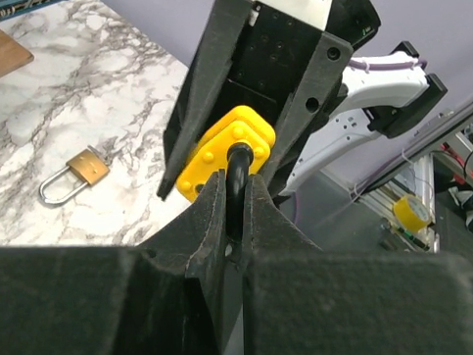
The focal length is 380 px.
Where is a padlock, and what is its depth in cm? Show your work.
Location: (88, 166)
Edge pixels: (41, 200), (103, 157)
Size in pixels = √((103 − 41)² + (200 − 157)²) = 75 px
Physical size ≈ 11.8 cm
Depth = focal length × physical size ÷ size in pixels = 380 × 11.8 ÷ 75 = 59.8 cm
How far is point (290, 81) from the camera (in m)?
0.240
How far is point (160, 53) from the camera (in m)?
0.929
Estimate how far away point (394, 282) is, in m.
0.033
